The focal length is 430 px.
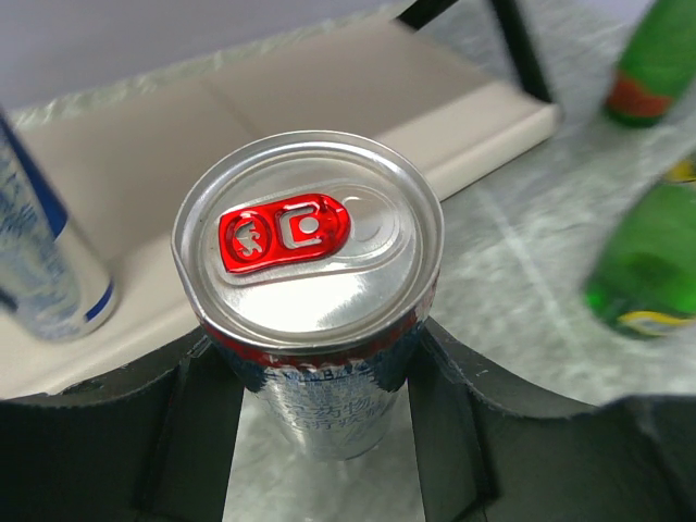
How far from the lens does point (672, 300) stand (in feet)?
0.748

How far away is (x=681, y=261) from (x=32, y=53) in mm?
533

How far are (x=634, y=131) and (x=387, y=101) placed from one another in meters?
0.241

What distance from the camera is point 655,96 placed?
1.241 feet

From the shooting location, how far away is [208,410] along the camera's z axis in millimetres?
99

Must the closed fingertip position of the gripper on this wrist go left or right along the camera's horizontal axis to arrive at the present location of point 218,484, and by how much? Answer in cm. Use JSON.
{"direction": "left", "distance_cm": 2.7}

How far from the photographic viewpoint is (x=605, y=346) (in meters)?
0.264

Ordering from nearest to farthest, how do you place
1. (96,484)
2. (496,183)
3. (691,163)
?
(96,484), (691,163), (496,183)

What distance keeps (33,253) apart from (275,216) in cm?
16.8

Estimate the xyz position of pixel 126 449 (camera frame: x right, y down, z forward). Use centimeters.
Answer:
(-3.3, 2.8, 6.3)

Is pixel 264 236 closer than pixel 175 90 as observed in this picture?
Yes

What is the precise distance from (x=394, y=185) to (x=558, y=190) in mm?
315

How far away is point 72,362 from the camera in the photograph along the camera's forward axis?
0.226 meters

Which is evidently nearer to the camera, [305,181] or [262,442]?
[305,181]

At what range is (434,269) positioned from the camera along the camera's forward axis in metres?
0.079

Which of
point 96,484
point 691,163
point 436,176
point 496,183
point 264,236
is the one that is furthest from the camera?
point 496,183

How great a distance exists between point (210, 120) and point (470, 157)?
8.69 inches

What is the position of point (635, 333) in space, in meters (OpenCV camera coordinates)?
(0.178, 0.043, 0.259)

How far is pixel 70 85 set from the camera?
1.398ft

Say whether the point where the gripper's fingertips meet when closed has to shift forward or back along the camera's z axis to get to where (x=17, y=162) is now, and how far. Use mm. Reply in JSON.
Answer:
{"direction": "forward", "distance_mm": 23}

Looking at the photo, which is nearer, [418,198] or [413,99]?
[418,198]

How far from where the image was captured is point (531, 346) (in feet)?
0.866

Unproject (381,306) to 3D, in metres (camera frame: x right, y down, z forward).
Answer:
(0.006, 0.008, 0.076)

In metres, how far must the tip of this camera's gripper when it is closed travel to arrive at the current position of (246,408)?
0.121

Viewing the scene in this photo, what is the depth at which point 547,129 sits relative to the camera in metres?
0.377

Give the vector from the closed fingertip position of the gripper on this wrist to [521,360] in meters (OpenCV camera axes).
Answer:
(0.112, 0.041, 0.108)

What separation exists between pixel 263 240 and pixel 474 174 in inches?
11.69
